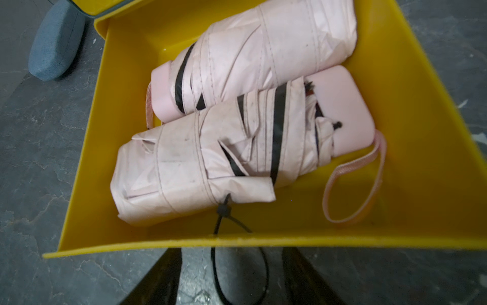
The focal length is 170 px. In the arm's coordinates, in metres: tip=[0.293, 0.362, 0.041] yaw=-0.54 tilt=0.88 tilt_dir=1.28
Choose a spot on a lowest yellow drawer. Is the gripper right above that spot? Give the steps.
Lowest yellow drawer: pixel (421, 119)
Going straight down, the gripper lands at: (253, 246)
Offset right in the picture ≈ 0.083 m
Offset up in the picture ≈ 0.051 m
Picture right, in the arm's axes = (cos(yaw), sin(yaw)) = (cos(-0.54), sin(-0.54)) = (0.858, -0.514)
Picture up, in the arm's axes = (-sin(yaw), cos(yaw)) = (0.514, 0.858)
Move = offset right × picture right + offset up × picture up = 0.083 × (0.858, -0.514) + 0.051 × (0.514, 0.858) = (0.097, 0.001) m
New position = tip + move = (0.293, 0.362) + (0.097, 0.001) = (0.390, 0.363) m
Distance to move = √(0.097² + 0.001²) = 0.097 m
Lined up (within 0.02 m)? 0.097 ≥ 0.02, so no
